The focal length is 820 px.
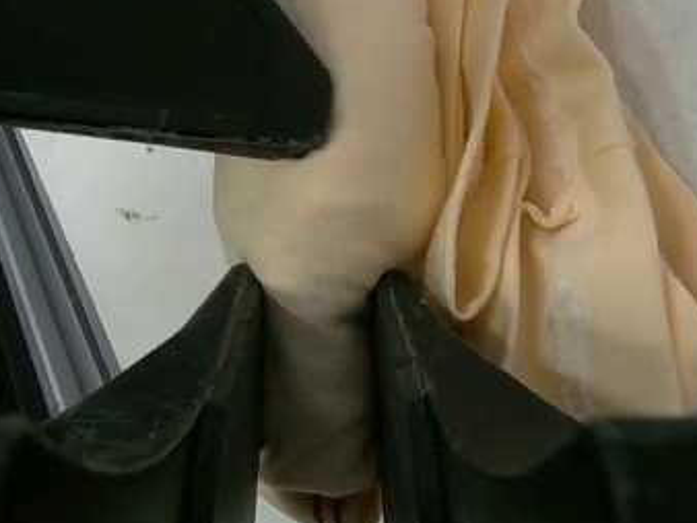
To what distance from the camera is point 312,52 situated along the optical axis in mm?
128

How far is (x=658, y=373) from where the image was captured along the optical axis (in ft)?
0.394

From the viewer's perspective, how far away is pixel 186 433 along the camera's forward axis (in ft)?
0.246

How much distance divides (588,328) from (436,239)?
1.09 inches

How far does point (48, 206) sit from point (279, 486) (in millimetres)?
226

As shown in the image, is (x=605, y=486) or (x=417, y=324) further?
(x=417, y=324)

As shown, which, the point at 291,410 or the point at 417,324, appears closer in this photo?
the point at 417,324

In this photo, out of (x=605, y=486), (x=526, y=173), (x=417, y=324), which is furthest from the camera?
(x=526, y=173)

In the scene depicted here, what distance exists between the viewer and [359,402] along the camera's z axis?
5.42 inches

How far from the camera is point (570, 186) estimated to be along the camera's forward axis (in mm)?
133

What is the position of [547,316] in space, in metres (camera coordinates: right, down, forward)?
(0.032, 0.008, 0.132)

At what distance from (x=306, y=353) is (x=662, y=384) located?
0.177 feet

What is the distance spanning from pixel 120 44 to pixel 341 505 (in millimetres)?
87

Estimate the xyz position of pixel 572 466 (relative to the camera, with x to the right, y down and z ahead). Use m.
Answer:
(0.011, 0.010, 0.040)

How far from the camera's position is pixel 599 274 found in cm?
12.6

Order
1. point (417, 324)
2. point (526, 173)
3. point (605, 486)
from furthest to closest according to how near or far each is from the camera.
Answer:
point (526, 173)
point (417, 324)
point (605, 486)

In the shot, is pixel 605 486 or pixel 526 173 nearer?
pixel 605 486

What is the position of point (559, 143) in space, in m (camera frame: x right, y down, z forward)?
(0.035, -0.020, 0.135)

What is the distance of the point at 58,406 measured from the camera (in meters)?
0.297

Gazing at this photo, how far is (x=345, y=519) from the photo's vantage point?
148mm

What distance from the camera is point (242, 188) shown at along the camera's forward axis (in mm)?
140

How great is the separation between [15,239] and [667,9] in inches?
11.29
